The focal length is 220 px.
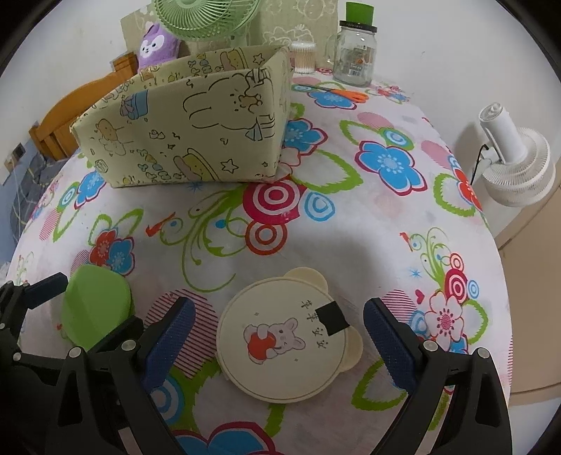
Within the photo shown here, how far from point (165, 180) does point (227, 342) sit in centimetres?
15.3

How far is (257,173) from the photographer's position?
164 millimetres

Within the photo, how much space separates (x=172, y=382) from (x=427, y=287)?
0.601 feet

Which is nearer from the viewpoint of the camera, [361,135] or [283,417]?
[283,417]

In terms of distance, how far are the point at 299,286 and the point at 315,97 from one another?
0.302 m

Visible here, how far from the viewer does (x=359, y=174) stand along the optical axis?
184 millimetres

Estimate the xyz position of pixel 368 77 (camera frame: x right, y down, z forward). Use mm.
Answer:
(175, -319, 308)

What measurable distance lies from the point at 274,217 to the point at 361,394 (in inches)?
5.35

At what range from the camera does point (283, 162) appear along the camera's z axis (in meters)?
0.194

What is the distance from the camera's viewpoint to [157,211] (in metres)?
0.170

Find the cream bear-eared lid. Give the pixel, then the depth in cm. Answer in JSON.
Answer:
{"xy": [284, 345], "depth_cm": 10.7}

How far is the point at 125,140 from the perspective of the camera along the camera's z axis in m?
0.132

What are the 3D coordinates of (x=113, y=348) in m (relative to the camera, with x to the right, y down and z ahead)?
(-0.093, 0.061, 0.083)

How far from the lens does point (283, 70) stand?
0.465 ft

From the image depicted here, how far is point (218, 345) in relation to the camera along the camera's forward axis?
10.8 cm

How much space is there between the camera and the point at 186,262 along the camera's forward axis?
144 millimetres

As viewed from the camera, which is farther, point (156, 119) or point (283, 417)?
point (156, 119)

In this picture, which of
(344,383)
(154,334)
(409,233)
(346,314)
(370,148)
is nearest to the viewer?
(154,334)
